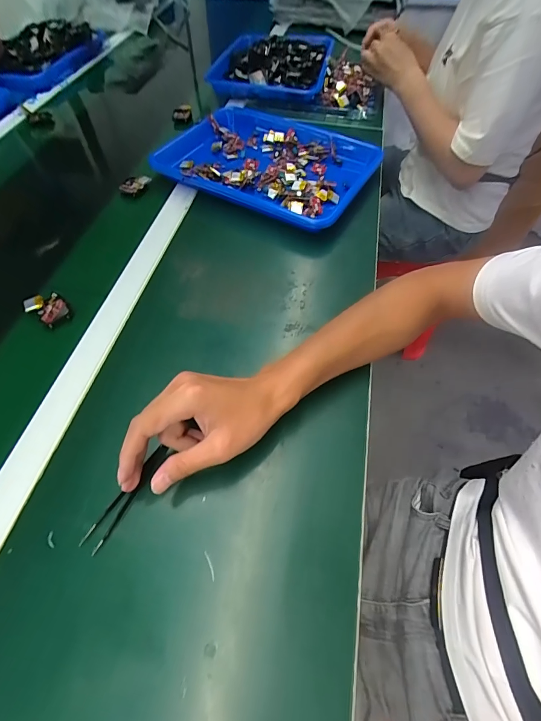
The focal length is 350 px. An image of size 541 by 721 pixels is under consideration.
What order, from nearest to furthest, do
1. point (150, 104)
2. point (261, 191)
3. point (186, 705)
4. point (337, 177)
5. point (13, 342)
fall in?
1. point (186, 705)
2. point (13, 342)
3. point (261, 191)
4. point (337, 177)
5. point (150, 104)

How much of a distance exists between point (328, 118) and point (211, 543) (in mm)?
806

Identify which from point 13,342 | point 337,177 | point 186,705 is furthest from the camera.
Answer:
point 337,177

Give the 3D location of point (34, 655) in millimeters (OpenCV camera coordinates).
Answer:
(-175, 219, 256)

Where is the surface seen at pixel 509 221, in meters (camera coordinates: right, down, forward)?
(0.855, -0.496, 1.237)

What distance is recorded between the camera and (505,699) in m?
0.32

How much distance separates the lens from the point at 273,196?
543mm

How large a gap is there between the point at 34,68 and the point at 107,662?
1187 millimetres

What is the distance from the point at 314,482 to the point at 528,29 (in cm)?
72.3

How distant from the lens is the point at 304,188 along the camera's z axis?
54.3cm

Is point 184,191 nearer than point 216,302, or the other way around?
point 216,302

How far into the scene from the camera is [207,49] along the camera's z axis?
160.6 cm

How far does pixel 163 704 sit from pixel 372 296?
1.287ft

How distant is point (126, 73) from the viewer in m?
1.10

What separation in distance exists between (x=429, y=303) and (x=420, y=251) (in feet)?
1.86

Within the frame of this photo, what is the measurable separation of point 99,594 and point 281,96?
2.840 ft

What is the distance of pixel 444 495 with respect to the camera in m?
0.46

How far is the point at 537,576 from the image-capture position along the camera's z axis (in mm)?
321

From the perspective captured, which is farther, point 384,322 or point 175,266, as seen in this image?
point 175,266

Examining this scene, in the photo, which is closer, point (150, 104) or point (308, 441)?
point (308, 441)

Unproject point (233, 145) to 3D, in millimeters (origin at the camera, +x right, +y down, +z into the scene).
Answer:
(-66, -383, 616)

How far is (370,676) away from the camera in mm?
380

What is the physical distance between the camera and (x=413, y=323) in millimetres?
375
